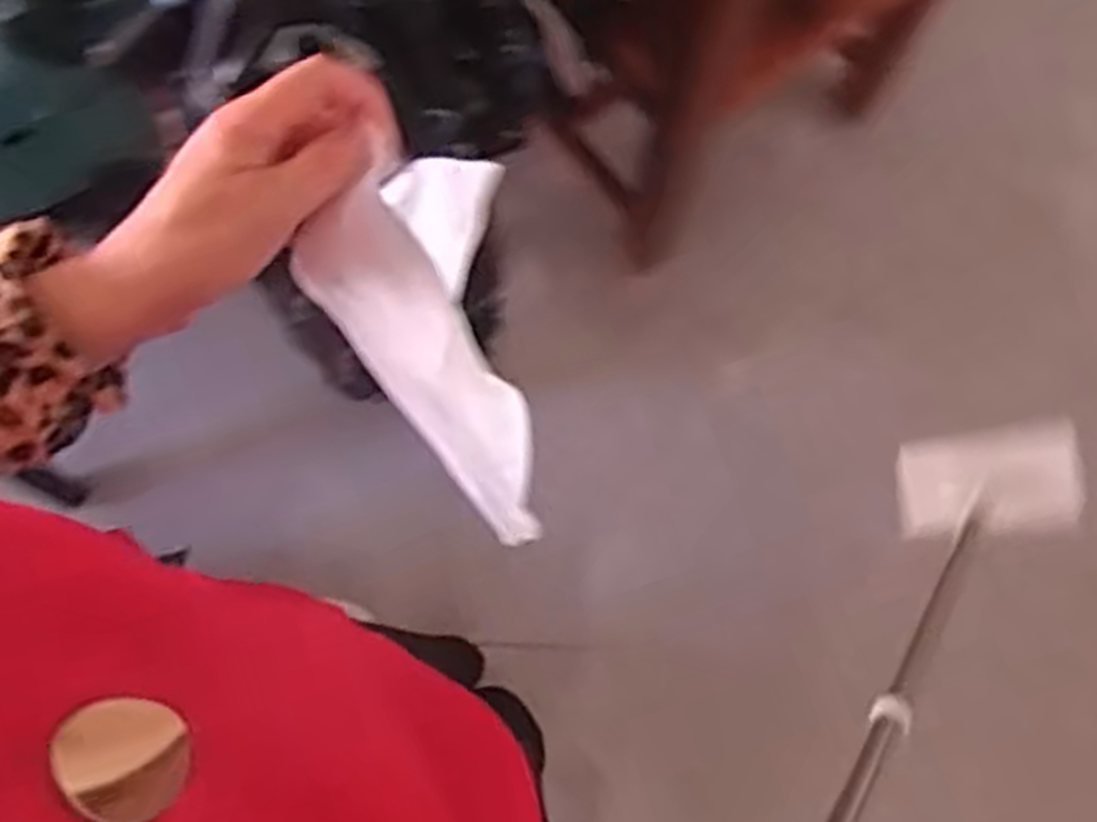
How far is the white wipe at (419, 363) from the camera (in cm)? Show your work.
Edge pixels: (463, 159), (505, 545)
Physical span ≈ 19.2 cm
Apparent span = √((505 − 463)² + (545 − 159)²) = 388 px
Focal length ≈ 1140 px
Depth = focal length × physical span / apparent span = 1140 × 19.2 / 388 = 56.4 cm
